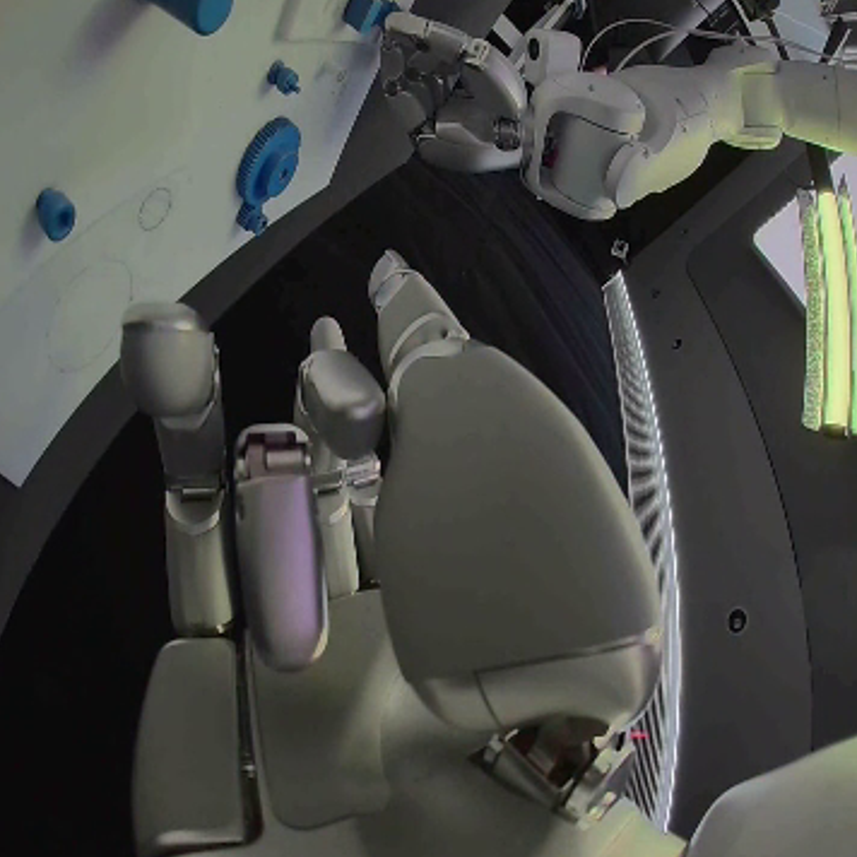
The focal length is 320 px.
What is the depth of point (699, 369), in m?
1.267
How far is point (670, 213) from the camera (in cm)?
203.3
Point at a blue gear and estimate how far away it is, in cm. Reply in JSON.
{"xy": [268, 167], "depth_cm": 19.8}
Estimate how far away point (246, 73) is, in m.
0.135
